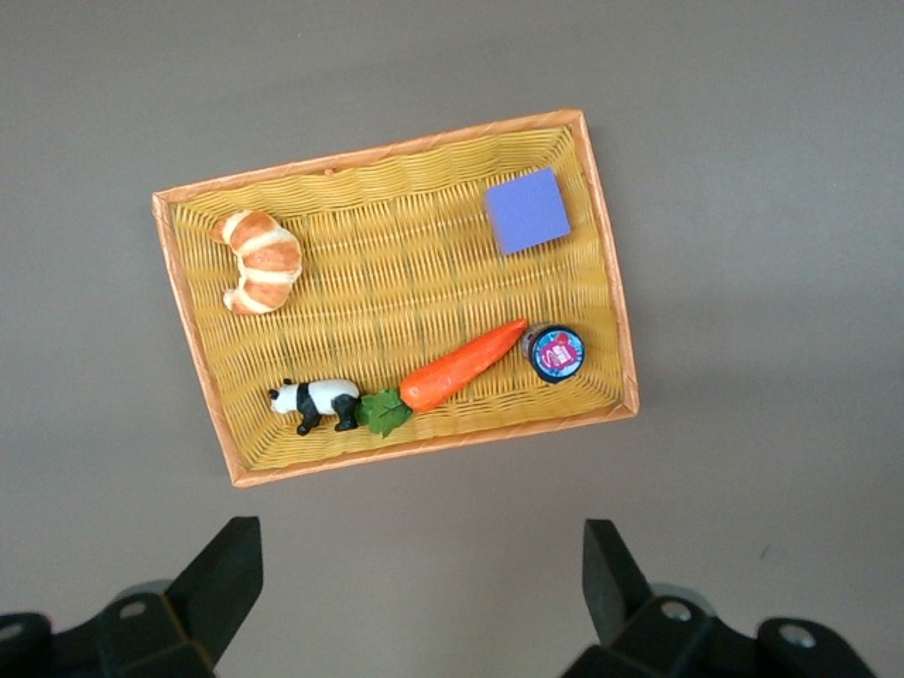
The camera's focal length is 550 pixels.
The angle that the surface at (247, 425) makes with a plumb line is 28°.
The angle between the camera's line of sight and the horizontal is 84°.
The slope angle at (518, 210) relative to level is 1°.
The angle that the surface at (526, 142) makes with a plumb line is 27°.
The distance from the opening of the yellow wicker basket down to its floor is 6.3cm.
